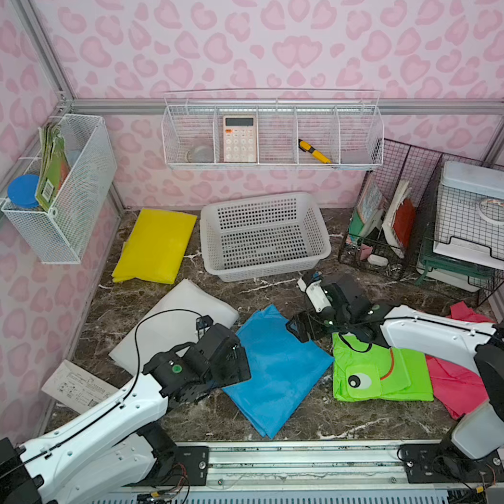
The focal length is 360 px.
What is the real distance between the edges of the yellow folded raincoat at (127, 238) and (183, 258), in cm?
20.8
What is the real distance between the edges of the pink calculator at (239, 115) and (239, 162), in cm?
12.9
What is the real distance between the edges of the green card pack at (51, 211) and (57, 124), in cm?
17.8
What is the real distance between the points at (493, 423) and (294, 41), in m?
0.87
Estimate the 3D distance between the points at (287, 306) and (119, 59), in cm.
76.6
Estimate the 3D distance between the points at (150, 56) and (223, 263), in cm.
58.2
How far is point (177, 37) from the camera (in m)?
0.86
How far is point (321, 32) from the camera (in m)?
0.86
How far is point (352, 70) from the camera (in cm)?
92.8
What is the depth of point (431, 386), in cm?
83.6
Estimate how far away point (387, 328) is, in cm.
61.6
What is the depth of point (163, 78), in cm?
93.3
